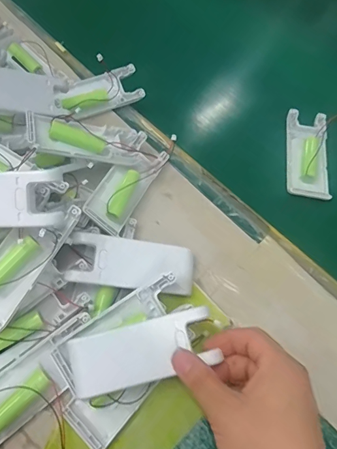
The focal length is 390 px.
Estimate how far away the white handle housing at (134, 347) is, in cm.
26.7
